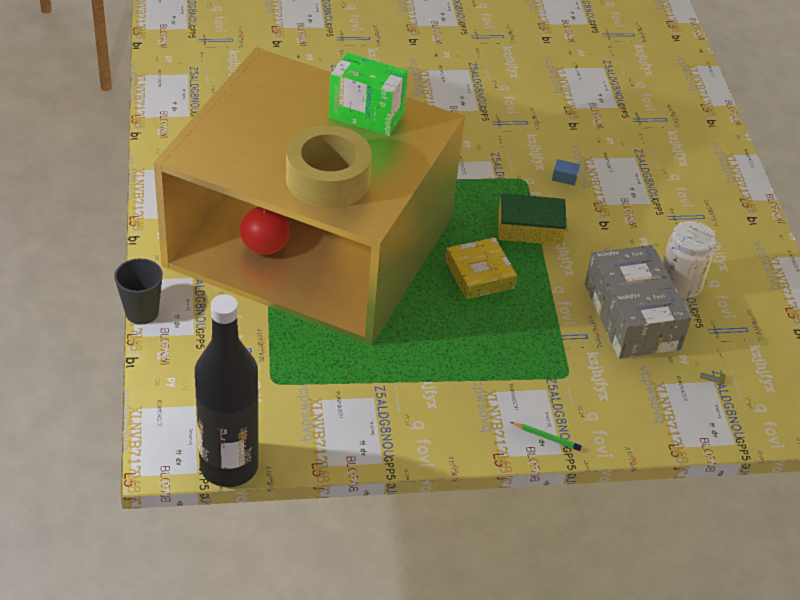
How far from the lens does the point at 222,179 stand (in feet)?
6.236

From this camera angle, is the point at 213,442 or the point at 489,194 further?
the point at 489,194

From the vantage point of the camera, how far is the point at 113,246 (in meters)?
3.215

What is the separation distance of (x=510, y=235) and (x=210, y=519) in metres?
0.949

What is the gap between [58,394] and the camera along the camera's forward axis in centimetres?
290.8

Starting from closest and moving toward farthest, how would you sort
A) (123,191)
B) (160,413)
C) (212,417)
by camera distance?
1. (212,417)
2. (160,413)
3. (123,191)

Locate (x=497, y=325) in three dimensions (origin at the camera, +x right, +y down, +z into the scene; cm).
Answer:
(14.0, 3.7, 202.4)

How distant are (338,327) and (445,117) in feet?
1.115

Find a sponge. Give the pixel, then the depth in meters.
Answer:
(532,219), 2.124 meters

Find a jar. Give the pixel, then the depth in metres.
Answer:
[689,257], 2.024 metres

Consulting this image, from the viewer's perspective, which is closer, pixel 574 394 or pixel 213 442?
pixel 213 442

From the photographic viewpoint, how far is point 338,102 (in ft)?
6.495

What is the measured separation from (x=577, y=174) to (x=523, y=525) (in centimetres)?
83.0

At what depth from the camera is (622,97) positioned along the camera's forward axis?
2413 millimetres

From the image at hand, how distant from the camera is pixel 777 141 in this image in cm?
364.4

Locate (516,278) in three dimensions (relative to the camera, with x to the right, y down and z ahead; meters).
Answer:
(0.171, -0.031, 2.062)

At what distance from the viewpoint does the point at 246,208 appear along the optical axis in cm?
214.0

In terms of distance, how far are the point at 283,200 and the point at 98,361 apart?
1.226 meters

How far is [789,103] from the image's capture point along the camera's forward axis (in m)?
3.759
